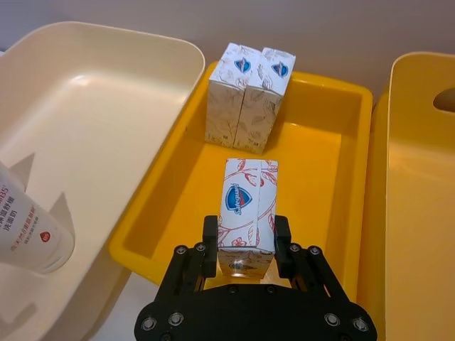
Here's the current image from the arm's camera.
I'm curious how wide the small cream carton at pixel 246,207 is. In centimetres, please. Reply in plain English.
A gripper closing on the small cream carton at pixel 246,207 needs an opening of about 3.2 centimetres.
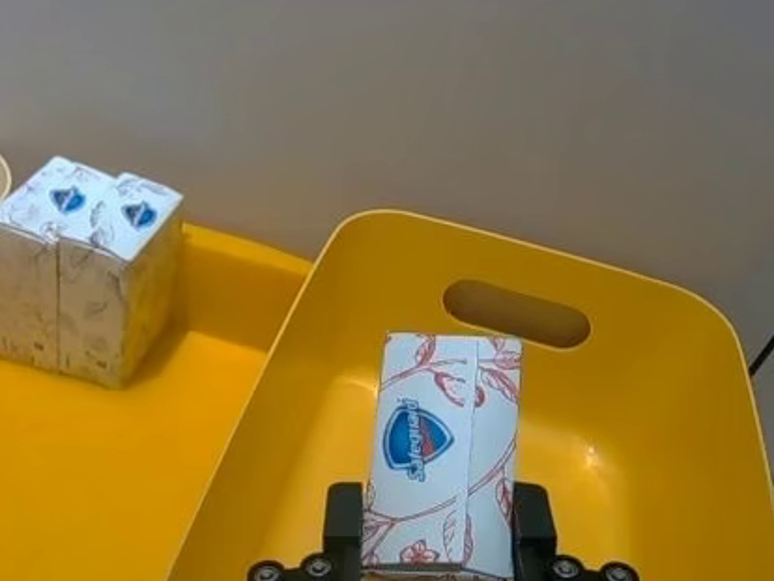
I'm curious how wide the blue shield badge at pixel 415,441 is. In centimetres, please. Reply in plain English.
A gripper closing on the blue shield badge at pixel 415,441 needs an opening of about 1.3 centimetres.
